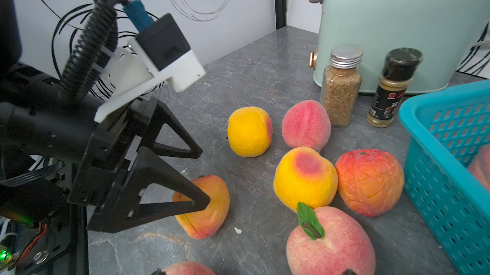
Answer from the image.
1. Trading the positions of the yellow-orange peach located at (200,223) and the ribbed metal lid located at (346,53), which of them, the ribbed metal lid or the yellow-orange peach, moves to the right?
the yellow-orange peach
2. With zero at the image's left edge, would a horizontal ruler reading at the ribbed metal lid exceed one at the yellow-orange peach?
yes
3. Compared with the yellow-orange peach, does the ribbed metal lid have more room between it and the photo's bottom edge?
yes
